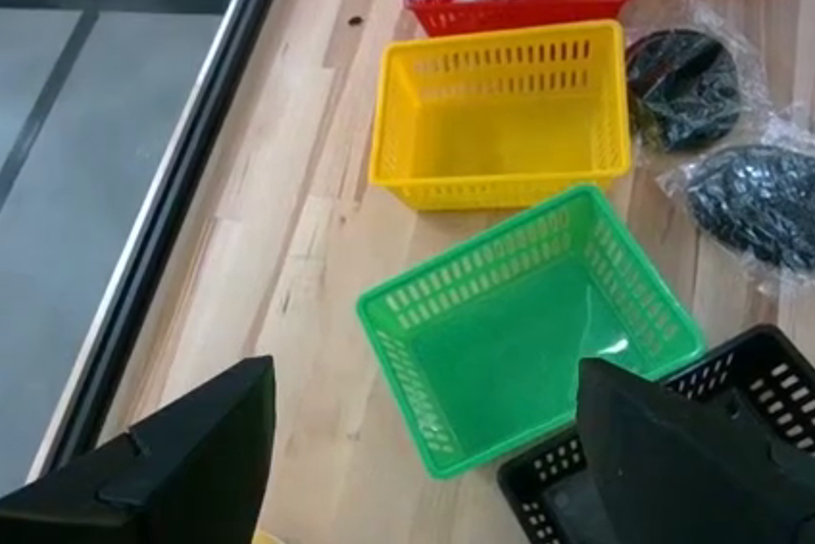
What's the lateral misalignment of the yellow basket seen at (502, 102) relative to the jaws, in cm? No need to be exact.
The left/right displacement of the yellow basket seen at (502, 102) relative to the tool tip is 8 cm right.

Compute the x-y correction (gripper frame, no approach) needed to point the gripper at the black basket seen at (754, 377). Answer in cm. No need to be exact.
The alignment correction needed for the black basket seen at (754, 377) in the gripper's own frame is 19 cm right and 10 cm down.

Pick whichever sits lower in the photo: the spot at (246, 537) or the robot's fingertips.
The spot at (246, 537) is lower in the photo.

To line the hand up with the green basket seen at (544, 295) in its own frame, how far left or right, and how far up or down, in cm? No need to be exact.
The in-plane displacement from the gripper axis to the green basket seen at (544, 295) amounts to 10 cm right and 8 cm down.

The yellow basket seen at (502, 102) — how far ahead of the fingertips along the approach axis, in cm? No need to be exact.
To be level with the yellow basket seen at (502, 102), the gripper must still advance 37 cm.

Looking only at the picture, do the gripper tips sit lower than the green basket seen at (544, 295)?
Yes.

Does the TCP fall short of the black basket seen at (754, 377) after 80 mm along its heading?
Yes

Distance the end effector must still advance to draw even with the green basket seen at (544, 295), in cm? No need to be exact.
The approach depth from the fingertips to the green basket seen at (544, 295) is about 27 cm.

